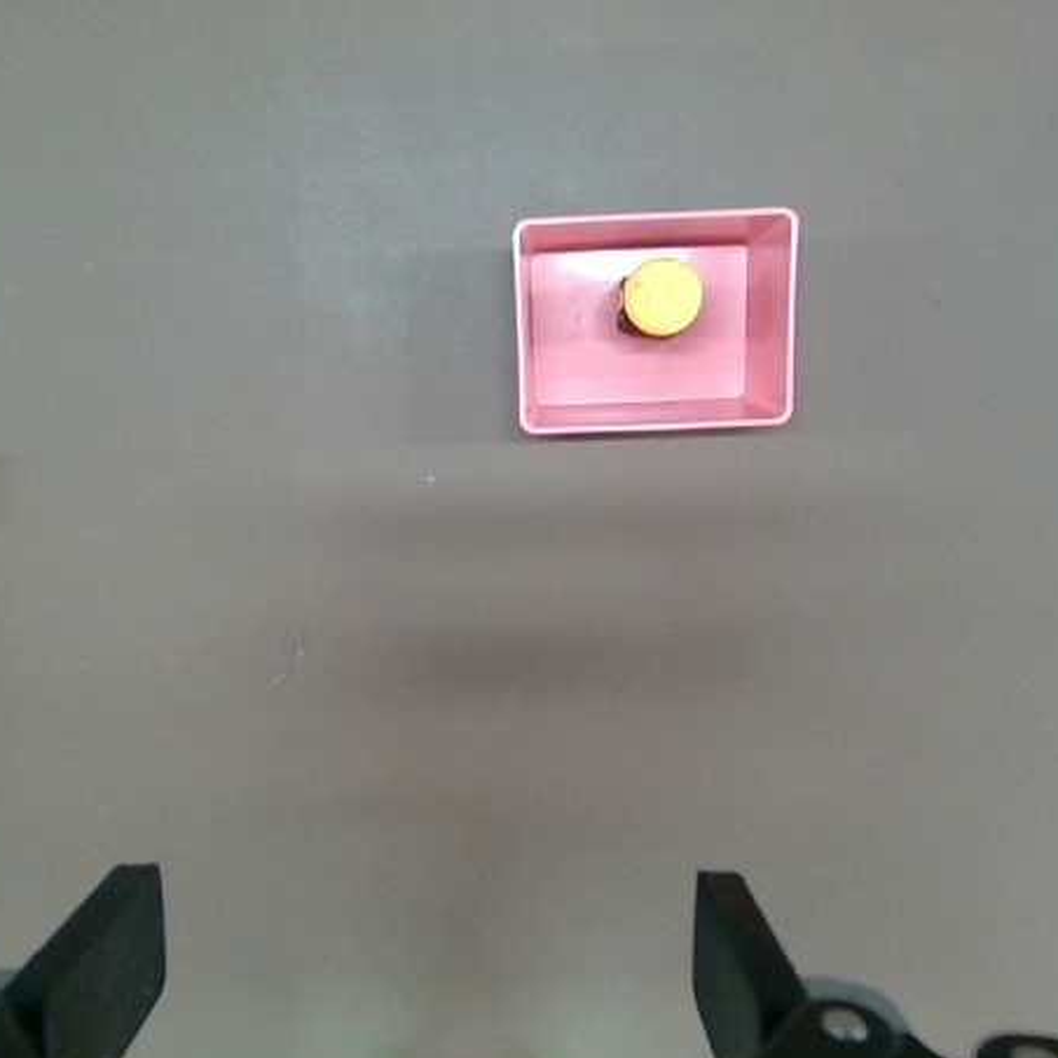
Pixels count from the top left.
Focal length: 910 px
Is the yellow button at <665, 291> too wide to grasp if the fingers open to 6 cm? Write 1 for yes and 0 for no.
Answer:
0
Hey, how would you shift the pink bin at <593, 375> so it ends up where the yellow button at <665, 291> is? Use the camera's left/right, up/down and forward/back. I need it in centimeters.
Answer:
right: 2.7, up: 2.4, back: 8.8
